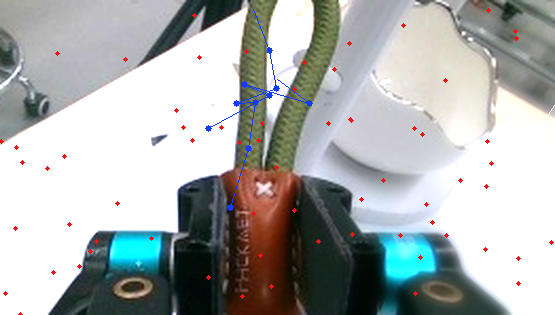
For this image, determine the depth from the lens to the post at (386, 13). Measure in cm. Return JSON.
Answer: {"answer_cm": 17}
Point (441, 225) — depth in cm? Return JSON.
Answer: {"answer_cm": 35}
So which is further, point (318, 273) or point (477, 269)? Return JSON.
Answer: {"answer": "point (477, 269)"}
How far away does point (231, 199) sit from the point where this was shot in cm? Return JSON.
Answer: {"answer_cm": 10}
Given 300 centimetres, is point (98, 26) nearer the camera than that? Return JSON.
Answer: {"answer": true}
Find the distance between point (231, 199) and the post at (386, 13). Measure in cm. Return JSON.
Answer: {"answer_cm": 10}
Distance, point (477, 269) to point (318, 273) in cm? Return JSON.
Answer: {"answer_cm": 29}
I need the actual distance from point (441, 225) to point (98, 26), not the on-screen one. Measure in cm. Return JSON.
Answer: {"answer_cm": 136}
